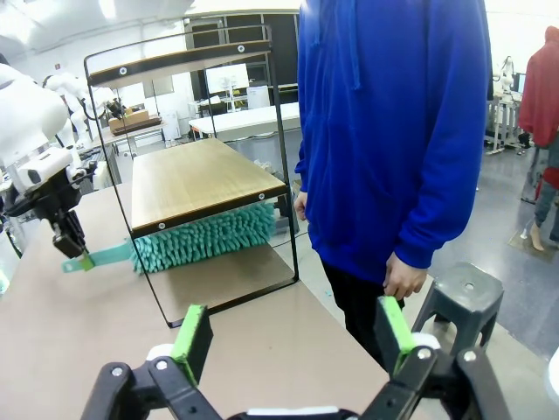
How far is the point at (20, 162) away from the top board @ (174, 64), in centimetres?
approx. 28.8 cm
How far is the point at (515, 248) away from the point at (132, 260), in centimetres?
approx. 214.1 cm
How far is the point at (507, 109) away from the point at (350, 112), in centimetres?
approx. 438.2 cm
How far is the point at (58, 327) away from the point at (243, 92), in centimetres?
approx. 591.0 cm
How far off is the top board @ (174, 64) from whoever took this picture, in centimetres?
approx. 29.2 cm
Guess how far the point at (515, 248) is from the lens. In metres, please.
approx. 1.651 m
